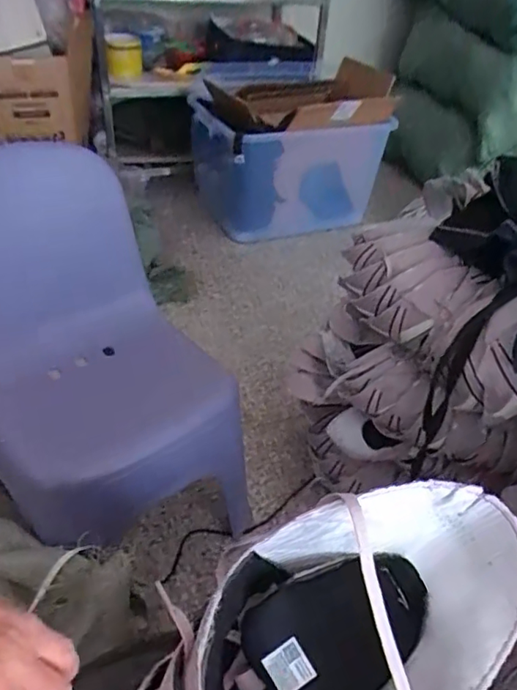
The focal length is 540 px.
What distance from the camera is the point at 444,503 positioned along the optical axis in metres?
0.352

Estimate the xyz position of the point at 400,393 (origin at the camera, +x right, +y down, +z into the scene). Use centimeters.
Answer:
(19.7, 6.8, 75.5)

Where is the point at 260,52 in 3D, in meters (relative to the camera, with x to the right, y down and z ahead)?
(0.006, -0.897, 1.668)

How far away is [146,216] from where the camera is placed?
1560 millimetres

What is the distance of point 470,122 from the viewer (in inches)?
70.96

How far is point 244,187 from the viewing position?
1.552m

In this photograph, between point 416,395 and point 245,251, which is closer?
point 416,395

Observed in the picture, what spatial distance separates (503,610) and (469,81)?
1.832 m

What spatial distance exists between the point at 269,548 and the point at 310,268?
4.096 ft

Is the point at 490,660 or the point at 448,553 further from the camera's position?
the point at 448,553

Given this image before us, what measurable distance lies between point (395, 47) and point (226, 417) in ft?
6.208

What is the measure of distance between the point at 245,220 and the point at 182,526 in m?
0.990

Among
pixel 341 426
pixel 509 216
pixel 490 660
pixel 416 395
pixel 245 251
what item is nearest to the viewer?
pixel 490 660

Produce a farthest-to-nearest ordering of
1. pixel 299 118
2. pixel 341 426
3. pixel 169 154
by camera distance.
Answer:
pixel 169 154 > pixel 299 118 > pixel 341 426

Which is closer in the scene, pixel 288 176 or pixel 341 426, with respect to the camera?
pixel 341 426

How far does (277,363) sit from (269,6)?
3.853 feet

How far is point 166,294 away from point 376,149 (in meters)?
0.772

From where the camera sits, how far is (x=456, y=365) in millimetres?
622

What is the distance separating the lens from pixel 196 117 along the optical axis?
4.908 feet

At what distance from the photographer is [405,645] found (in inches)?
13.39

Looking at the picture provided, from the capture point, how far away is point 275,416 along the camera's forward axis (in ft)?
3.862

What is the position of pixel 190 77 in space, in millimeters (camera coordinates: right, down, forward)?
(-211, -824, 1676)

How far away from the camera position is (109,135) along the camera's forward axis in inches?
64.45
